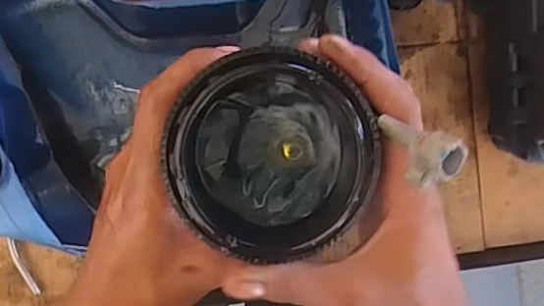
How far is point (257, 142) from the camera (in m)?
0.249
